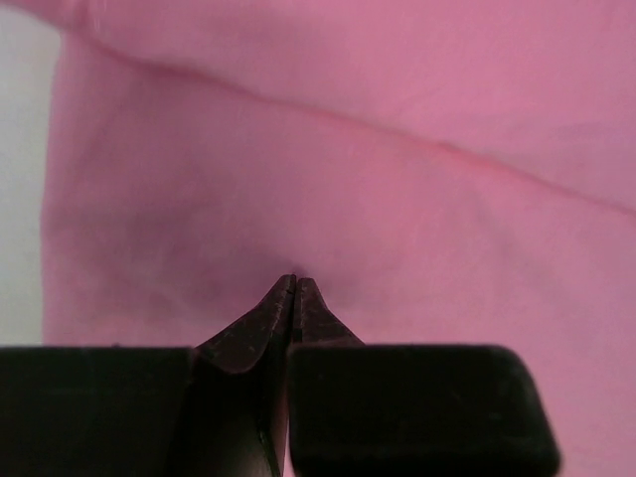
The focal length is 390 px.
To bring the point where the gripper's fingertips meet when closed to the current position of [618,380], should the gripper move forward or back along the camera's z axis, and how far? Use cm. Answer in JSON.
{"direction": "forward", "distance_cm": 2.2}

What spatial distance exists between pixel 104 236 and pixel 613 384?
0.735 feet

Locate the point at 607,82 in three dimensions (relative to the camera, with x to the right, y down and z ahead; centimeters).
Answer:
(10.1, -5.4, 13.1)

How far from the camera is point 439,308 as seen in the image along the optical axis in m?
0.158

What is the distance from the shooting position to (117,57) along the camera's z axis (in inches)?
4.99

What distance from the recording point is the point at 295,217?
0.476ft

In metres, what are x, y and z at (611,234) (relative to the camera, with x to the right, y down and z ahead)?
(0.116, -0.003, 0.149)

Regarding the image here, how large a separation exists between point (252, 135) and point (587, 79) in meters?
0.115

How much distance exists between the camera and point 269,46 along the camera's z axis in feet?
0.415

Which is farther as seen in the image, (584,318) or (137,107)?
(584,318)

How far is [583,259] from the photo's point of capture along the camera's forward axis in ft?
0.499

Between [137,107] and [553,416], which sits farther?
[553,416]

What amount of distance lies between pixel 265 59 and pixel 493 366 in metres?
0.122

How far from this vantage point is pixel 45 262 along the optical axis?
0.492 feet

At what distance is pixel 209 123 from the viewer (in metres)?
0.134

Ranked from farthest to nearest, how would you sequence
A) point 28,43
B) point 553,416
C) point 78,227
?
point 553,416 > point 78,227 > point 28,43

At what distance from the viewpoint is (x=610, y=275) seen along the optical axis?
0.506ft

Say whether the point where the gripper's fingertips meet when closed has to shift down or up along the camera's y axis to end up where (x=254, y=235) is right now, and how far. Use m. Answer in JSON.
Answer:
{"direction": "up", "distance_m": 0.019}

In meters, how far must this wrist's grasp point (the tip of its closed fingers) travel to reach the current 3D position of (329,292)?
0.014

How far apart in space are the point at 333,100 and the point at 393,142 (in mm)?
25

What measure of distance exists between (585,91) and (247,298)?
0.142 metres

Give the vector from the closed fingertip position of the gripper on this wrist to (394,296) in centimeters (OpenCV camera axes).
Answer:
(3.9, 0.5, 0.7)

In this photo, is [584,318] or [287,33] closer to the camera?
[287,33]

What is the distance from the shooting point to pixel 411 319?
0.160 metres

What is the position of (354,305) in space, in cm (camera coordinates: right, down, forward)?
(1.8, 2.5, 15.7)

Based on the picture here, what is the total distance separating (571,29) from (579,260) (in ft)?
0.275

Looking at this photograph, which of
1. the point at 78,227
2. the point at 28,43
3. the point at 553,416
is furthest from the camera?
the point at 553,416
